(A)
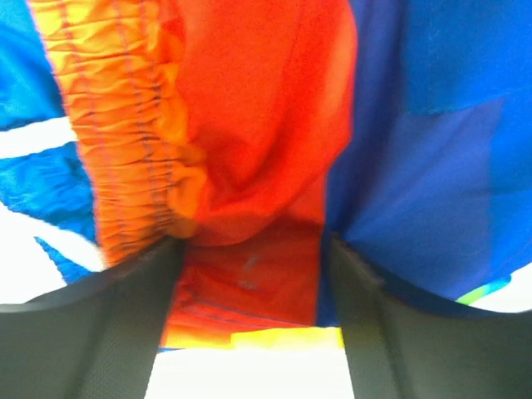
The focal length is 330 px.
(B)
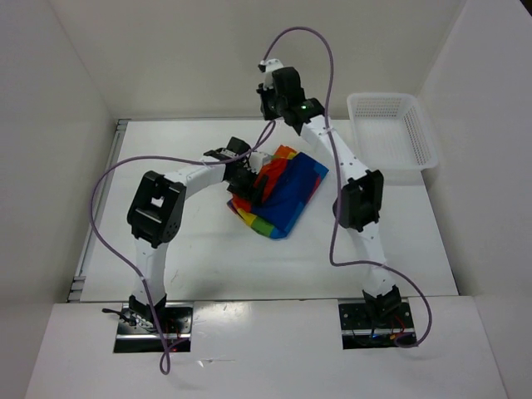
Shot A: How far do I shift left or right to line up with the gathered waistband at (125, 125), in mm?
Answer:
42 millimetres left.
